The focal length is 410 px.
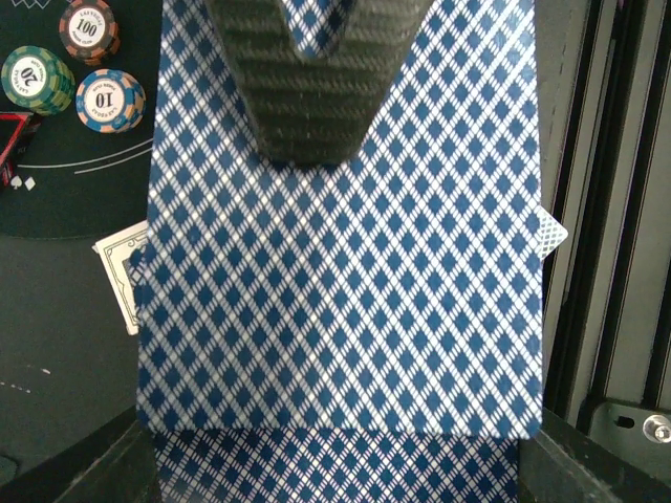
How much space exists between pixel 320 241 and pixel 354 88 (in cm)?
2.4

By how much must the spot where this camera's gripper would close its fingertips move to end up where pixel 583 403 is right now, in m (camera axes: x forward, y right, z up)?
(0.152, 0.149, -0.058)

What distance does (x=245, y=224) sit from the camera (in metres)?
0.07

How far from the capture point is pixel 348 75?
60 millimetres

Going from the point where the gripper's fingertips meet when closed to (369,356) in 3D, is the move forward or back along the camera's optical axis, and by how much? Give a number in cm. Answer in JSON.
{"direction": "back", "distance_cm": 2.9}

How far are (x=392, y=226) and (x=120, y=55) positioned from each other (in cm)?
29.4

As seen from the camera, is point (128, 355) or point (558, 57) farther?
point (128, 355)

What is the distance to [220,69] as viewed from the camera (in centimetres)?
6.9

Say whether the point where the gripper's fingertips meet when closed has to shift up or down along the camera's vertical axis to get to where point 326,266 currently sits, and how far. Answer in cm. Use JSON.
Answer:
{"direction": "up", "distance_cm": 3.1}

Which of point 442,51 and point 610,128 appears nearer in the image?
point 442,51

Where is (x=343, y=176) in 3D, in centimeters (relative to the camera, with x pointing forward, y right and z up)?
(6.7, 0.1, 1.3)

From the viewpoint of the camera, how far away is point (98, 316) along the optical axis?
284 millimetres

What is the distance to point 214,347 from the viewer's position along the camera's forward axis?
0.07 meters

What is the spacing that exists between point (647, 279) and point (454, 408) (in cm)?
23.8

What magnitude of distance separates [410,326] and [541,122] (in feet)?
0.75

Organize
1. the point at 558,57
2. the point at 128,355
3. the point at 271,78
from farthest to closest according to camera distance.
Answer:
the point at 128,355 → the point at 558,57 → the point at 271,78

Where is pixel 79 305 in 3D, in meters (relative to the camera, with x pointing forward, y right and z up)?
(0.285, -0.180, -0.036)

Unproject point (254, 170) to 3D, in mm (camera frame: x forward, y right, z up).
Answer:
(67, -13, 14)

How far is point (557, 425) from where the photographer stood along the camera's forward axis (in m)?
0.07

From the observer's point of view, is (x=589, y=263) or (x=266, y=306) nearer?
(x=266, y=306)

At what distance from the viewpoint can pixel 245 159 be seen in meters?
0.07

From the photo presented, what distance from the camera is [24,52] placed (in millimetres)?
266

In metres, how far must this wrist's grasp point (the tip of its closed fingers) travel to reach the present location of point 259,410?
0.03

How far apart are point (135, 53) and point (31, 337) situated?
0.21 m

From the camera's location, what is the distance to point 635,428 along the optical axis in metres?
0.24

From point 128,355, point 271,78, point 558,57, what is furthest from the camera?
point 128,355

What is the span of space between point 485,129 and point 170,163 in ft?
0.17
